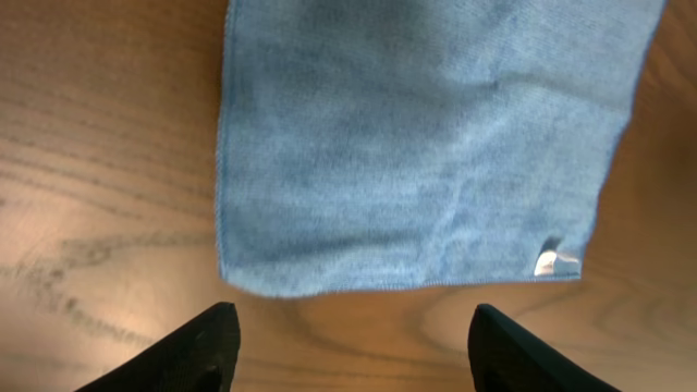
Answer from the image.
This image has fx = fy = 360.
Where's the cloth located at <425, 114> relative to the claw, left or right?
right
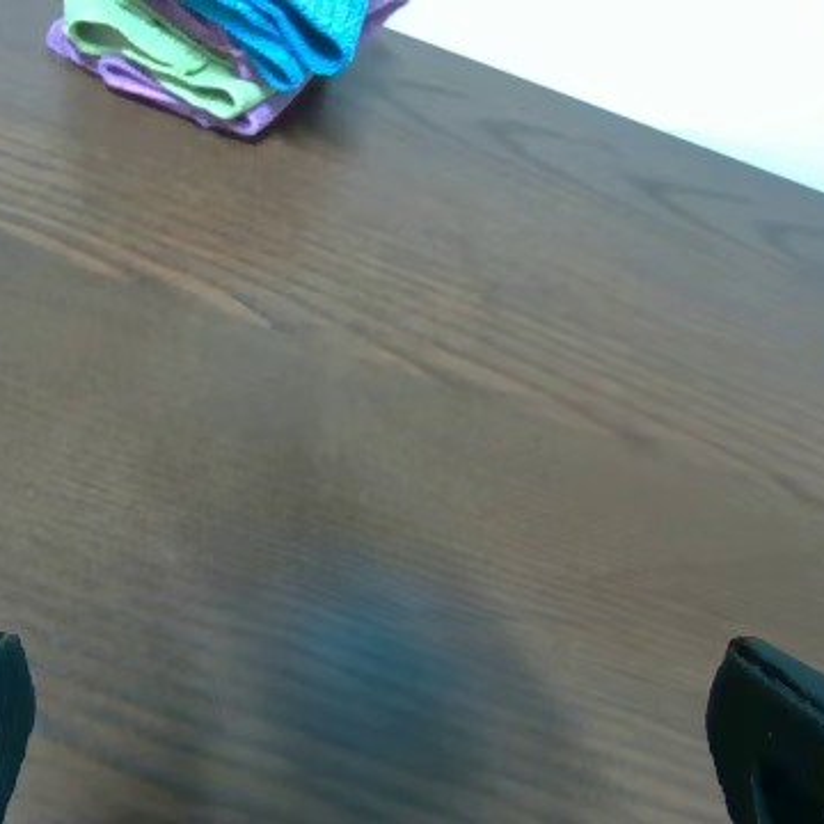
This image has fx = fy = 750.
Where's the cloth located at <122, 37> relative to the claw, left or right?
left
